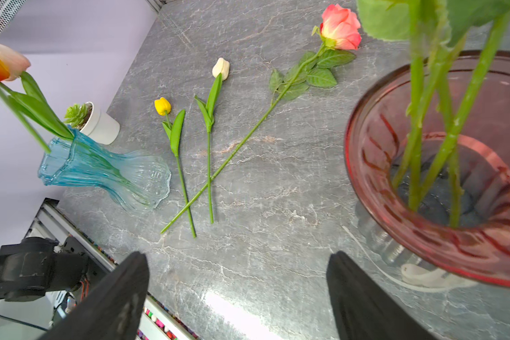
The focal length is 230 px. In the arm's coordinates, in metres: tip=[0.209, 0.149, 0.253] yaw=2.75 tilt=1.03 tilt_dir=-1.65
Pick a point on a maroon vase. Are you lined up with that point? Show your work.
Maroon vase: at (502, 237)
Spot straight below the gripper: (324, 269)
Gap right in the image ~ 0.106 m
Gap up in the image ~ 0.011 m
Image right, in the arm's axes = (cos(yaw), sin(yaw)) = (cos(2.75), sin(2.75)) = (-0.924, 0.382)
Image up, in the arm's axes = (-sin(yaw), cos(yaw)) = (-0.382, -0.924)
Move = gap right * image right + gap up * image up = 0.106 * (-0.924, 0.382) + 0.011 * (-0.382, -0.924) = (-0.102, 0.030) m
New position = tip + move = (0.209, 0.149) + (-0.102, 0.030) = (0.107, 0.179) m
Distance to move = sqrt((-0.102)**2 + 0.030**2) = 0.106 m
Lined up (within 0.02 m)? 0.106 >= 0.02, so no
